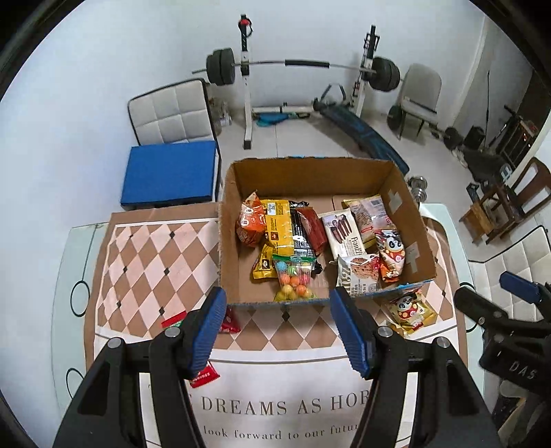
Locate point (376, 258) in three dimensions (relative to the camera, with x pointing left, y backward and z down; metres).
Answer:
(-0.173, -0.345, 0.042)

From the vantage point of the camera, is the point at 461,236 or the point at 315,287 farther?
the point at 461,236

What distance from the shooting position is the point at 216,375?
0.29m

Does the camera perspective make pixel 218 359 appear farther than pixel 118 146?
No

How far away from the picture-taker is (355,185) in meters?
0.44

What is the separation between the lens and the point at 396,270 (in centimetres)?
33.9

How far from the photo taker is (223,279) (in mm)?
282

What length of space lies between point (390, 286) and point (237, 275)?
28.0 centimetres

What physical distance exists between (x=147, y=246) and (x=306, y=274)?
0.34m

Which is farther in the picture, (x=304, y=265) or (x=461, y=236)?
(x=461, y=236)

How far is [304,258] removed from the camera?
0.35 m

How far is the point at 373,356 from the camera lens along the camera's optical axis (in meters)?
0.07

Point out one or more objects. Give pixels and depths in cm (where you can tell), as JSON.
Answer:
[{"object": "white chair", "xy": [170, 172], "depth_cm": 74.8}, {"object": "barbell rack", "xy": [308, 63]}]

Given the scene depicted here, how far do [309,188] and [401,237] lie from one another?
8.39 inches

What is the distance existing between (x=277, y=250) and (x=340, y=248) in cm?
11.2

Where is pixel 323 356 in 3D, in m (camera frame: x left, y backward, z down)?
(-0.078, -0.310, 0.201)

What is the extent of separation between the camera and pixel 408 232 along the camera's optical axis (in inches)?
13.64

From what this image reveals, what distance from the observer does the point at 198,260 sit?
397 millimetres
